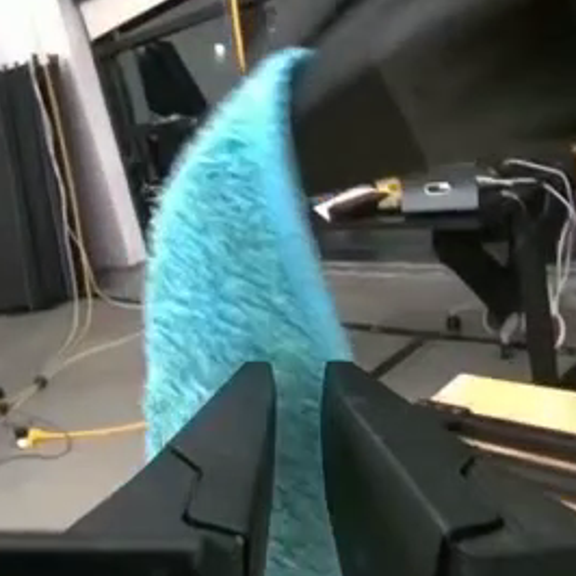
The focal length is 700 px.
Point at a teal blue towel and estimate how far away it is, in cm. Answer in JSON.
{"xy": [239, 299], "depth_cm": 10.7}
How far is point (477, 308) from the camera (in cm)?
323.7
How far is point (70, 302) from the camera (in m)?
4.715
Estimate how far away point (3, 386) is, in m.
3.630
